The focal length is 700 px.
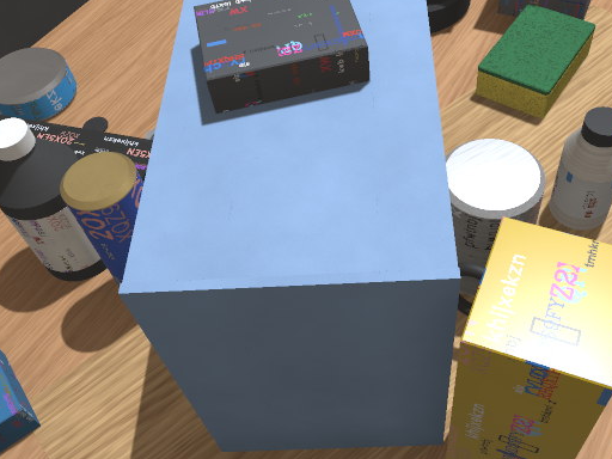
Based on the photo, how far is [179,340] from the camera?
0.361m

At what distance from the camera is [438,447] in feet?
1.576

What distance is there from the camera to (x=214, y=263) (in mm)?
329

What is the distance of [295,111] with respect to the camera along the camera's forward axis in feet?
1.258

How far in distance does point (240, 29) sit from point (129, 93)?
0.381 meters

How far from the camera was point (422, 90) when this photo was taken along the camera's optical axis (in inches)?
15.04

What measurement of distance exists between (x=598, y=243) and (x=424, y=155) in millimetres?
95

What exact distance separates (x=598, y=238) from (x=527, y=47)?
0.208 metres

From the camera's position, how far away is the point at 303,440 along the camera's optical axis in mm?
477

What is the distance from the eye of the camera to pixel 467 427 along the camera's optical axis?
373 millimetres

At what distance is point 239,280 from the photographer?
32.1 centimetres

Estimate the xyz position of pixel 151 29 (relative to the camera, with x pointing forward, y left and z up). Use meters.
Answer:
(0.803, 0.175, 0.227)

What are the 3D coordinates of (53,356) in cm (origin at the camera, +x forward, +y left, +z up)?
(56.3, 19.9, -10.1)

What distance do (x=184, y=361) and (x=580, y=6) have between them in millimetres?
558

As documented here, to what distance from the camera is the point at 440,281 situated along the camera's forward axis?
0.310m

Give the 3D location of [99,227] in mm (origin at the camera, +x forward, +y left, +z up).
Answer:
(492, 142, 1)
